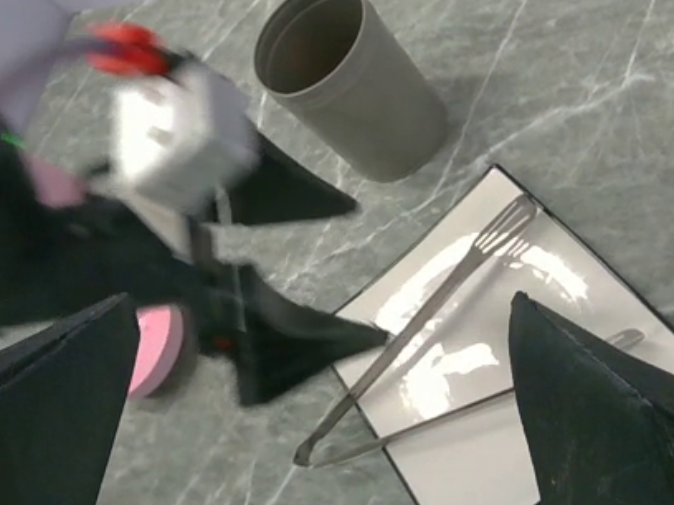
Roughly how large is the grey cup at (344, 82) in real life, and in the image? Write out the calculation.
Physical size ≈ 18.3 cm
Edge pixels: (286, 2), (411, 174)
Size in the image = √((411 − 286)² + (174 − 2)²) = 213 px
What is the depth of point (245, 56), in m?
0.777
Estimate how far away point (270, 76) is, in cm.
52.7
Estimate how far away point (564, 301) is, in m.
0.468
